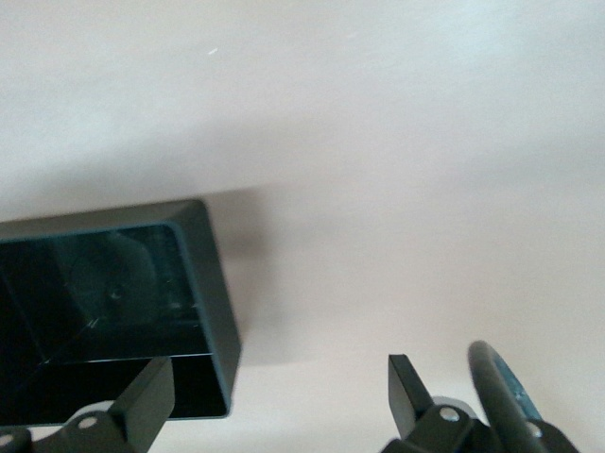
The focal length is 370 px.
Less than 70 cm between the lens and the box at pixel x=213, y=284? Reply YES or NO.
YES
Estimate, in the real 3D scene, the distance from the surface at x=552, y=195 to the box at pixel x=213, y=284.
approximately 0.382 m
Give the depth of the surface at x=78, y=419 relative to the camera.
approximately 0.103 m
